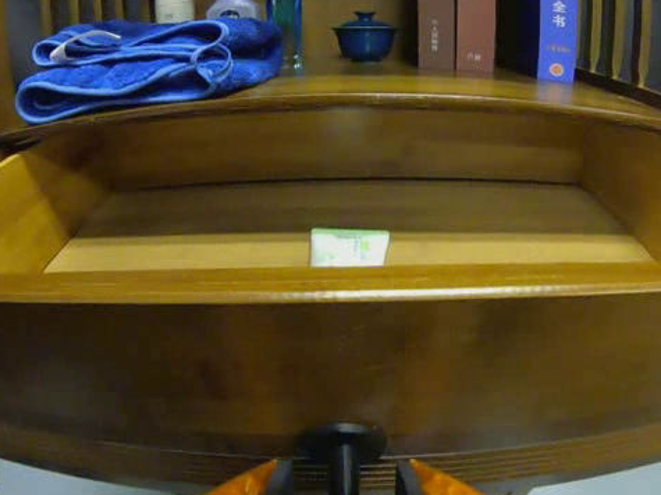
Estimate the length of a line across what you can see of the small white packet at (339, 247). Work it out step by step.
Physical size ~ 5.4 cm
Edge pixels: (308, 246), (388, 250)
Size in the image = sqrt((388 - 308)**2 + (250 - 246)**2) = 80 px
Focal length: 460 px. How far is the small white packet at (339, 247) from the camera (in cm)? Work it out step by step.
Depth = focal length * physical size / size in the image = 460 * 5.4 / 80 = 31.1 cm
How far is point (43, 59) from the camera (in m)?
0.250
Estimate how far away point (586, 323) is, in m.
0.116
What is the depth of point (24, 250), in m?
0.279
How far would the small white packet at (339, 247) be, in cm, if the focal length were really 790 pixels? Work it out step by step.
Depth = focal length * physical size / size in the image = 790 * 5.4 / 80 = 53.3 cm
